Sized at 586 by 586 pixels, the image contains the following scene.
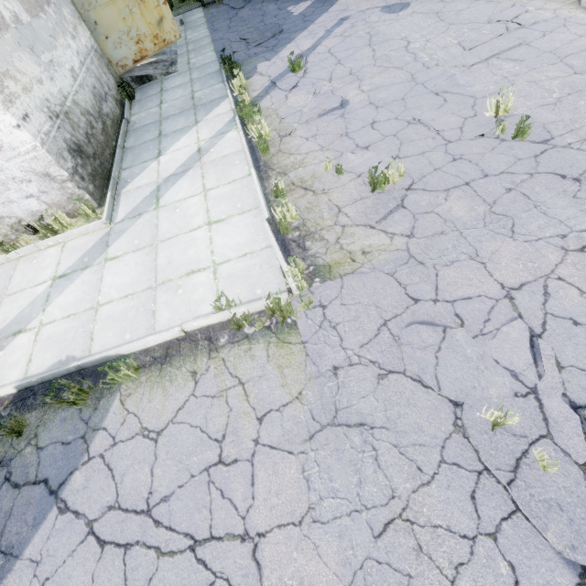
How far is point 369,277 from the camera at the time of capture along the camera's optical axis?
388 centimetres

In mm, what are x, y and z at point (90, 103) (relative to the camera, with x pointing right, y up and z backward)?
(-5040, 4699, -7281)

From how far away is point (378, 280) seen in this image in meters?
3.83

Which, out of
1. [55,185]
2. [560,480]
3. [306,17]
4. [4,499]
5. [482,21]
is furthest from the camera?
[306,17]

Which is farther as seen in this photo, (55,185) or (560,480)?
(55,185)

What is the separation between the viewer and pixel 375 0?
31.3ft

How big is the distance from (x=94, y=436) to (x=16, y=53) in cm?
681

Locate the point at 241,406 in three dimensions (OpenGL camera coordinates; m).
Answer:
(-0.59, -1.28, -3.32)

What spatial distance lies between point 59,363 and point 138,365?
139cm

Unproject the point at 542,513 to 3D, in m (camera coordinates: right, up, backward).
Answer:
(1.96, -1.73, -2.30)

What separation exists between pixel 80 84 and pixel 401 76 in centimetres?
762

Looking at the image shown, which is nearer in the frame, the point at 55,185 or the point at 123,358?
the point at 123,358

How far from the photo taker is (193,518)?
9.30 ft

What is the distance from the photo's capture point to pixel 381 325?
137 inches

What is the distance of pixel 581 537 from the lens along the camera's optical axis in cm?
219

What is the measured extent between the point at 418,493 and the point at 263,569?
59.0 inches

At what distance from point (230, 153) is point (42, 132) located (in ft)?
10.9

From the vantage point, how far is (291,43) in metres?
9.08

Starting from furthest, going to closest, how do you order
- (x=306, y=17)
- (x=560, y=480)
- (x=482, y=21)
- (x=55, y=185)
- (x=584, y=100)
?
(x=306, y=17) → (x=482, y=21) → (x=55, y=185) → (x=584, y=100) → (x=560, y=480)

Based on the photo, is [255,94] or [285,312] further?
[255,94]

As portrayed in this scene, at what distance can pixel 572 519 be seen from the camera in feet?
7.39

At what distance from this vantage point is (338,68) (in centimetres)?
745

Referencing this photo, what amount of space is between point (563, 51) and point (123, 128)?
33.3 ft
